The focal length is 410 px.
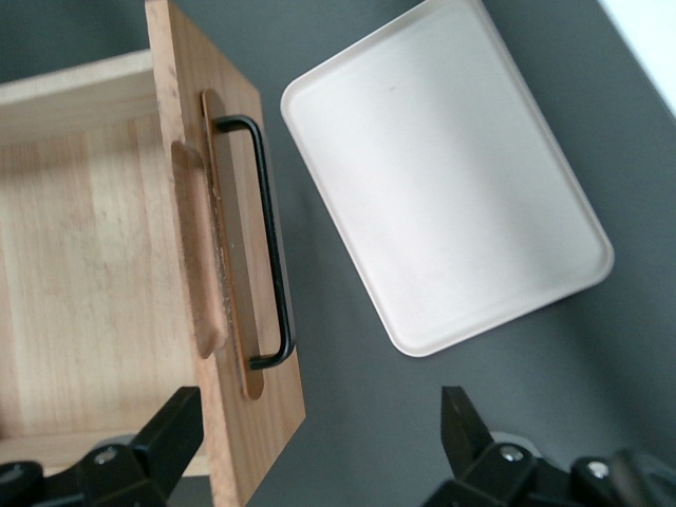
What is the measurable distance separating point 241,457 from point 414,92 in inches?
17.15

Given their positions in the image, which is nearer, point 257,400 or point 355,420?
point 257,400

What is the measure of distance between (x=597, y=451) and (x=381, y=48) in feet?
1.77

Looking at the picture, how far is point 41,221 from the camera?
36.2cm

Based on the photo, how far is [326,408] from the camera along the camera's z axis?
0.52m

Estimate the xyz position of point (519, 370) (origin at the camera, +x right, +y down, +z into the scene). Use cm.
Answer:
(20.7, 13.6, 47.4)

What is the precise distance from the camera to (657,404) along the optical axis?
0.45 metres

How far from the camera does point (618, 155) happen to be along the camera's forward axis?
45.2 cm

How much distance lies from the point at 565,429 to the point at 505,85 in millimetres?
407

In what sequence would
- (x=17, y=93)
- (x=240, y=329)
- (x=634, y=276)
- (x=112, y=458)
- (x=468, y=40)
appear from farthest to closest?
(x=468, y=40)
(x=634, y=276)
(x=17, y=93)
(x=240, y=329)
(x=112, y=458)

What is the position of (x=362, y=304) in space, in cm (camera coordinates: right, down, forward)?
(2.5, 6.3, 50.9)

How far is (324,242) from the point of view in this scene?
51.8 centimetres

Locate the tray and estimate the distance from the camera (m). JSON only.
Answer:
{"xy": [444, 180], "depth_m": 0.486}

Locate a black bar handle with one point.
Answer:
(273, 243)

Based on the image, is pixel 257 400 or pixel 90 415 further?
pixel 90 415

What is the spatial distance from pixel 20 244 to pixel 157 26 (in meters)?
0.27

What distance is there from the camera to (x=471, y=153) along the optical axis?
1.574 feet

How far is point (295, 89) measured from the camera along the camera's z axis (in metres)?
0.52

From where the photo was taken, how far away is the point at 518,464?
91 millimetres
